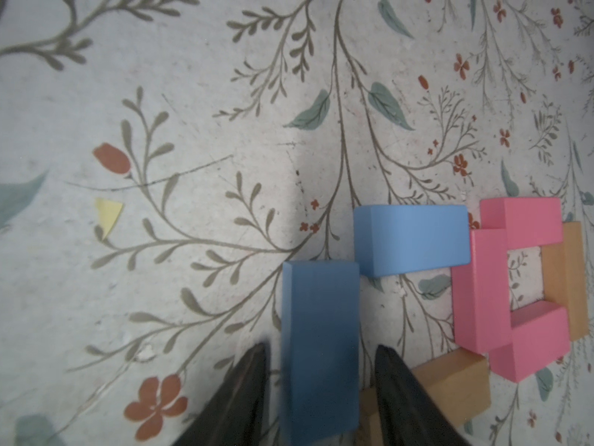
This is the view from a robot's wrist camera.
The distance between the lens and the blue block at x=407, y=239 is 113 mm.
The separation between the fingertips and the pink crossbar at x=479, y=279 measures 93 mm.
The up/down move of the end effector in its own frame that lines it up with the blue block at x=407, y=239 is 30 mm up.
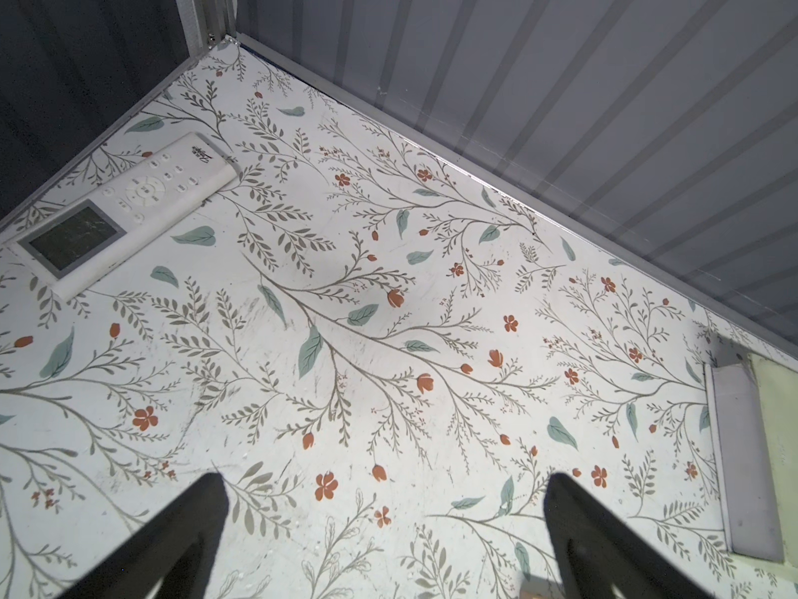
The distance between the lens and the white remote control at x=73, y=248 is 234 mm.
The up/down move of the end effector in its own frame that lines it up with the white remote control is 12 mm up.
